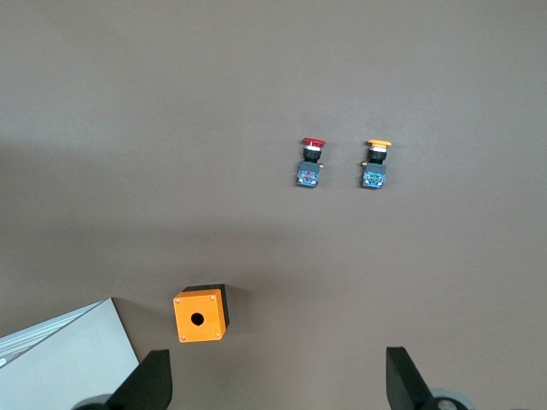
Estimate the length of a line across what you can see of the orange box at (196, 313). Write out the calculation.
Physical size ≈ 8.4 cm
Endpoints: (175, 316), (227, 310)
Apparent size = √((227 − 175)² + (316 − 310)²) = 52 px
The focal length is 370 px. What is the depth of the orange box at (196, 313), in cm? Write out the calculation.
Distance = focal length × physical size / apparent size = 370 × 8.4 / 52 = 59.8 cm
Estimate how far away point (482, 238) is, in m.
0.636
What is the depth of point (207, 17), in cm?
59.4
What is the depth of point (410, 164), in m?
0.621
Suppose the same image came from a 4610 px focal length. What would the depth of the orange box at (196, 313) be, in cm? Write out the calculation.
Distance = focal length × physical size / apparent size = 4610 × 8.4 / 52 = 744.7 cm
